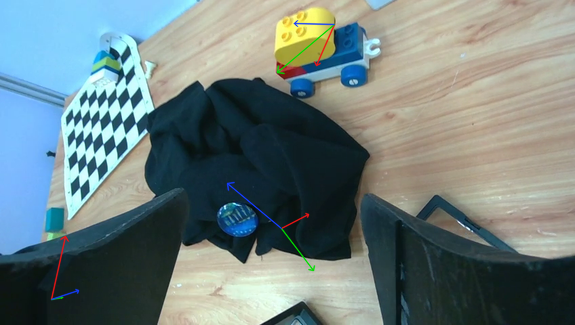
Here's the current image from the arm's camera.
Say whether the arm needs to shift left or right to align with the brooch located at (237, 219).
left
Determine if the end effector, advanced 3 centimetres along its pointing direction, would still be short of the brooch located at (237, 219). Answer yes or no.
Yes.
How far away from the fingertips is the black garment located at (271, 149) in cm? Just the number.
13.3
